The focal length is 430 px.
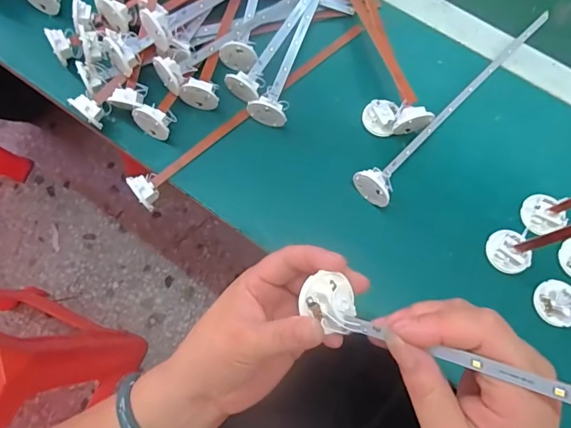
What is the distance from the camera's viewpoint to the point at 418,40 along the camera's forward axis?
1.504ft

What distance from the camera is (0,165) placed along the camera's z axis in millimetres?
1104

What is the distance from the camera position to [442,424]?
218 millimetres

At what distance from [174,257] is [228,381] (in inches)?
34.73

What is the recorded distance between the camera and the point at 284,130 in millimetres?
431

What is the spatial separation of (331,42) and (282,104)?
0.10 metres

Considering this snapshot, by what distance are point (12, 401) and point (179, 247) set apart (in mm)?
539

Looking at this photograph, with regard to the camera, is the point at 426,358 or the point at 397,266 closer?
the point at 426,358

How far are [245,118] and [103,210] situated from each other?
2.758 feet

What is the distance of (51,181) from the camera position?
1.14 metres

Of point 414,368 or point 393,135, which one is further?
point 393,135

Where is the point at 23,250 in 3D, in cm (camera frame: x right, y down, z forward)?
(-68.3, 9.3, 110.1)

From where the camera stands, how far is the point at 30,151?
1166 millimetres

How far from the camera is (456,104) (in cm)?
43.1

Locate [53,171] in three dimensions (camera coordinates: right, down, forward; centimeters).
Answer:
(-62.8, -11.7, 114.6)

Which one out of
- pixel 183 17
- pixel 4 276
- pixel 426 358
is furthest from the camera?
pixel 4 276

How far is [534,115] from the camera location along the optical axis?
1.457ft

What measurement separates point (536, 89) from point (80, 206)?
1.05m

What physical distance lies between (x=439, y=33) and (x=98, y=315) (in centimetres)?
97.8

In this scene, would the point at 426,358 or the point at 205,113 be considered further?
the point at 205,113

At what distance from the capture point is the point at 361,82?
1.482 ft

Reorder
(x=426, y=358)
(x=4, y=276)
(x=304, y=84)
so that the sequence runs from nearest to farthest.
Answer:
(x=426, y=358) < (x=304, y=84) < (x=4, y=276)

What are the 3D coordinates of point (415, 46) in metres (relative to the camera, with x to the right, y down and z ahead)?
(0.135, -0.176, 0.456)
